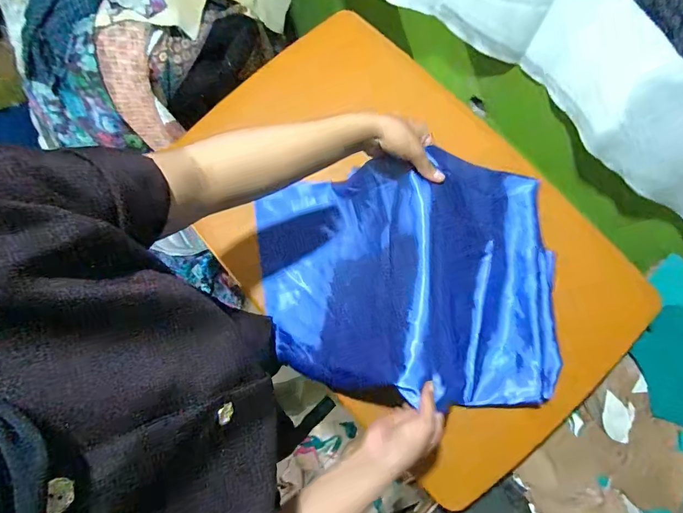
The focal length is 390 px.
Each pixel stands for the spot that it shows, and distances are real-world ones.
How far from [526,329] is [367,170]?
33.2cm

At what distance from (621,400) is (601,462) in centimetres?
10.9

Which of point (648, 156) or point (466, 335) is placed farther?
point (648, 156)

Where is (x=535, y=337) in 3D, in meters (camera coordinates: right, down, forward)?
(0.285, 0.119, 0.574)

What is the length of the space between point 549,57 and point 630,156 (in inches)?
9.22

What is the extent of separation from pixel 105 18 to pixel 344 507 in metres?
0.961

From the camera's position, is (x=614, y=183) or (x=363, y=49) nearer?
(x=363, y=49)

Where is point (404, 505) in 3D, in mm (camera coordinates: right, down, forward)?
(192, 759, 1196)

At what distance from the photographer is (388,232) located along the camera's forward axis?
557mm

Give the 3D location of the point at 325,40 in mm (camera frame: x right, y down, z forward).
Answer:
(-29, -381, 696)

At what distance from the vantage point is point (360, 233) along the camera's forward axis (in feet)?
2.008

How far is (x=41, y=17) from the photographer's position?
2.705 ft

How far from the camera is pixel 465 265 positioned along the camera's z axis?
1.861ft

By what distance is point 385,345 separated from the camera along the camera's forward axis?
519 millimetres

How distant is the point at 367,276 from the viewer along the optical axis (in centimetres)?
58.5

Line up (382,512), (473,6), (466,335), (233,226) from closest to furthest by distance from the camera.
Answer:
(466,335)
(233,226)
(473,6)
(382,512)

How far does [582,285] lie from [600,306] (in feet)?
0.126

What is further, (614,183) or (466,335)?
(614,183)

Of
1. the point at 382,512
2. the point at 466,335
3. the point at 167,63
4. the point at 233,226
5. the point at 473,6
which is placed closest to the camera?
the point at 466,335

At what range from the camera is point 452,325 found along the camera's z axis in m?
0.562

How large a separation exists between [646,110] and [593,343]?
38.9cm

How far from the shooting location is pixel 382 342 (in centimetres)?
52.4

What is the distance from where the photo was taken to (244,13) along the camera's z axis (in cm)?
91.6
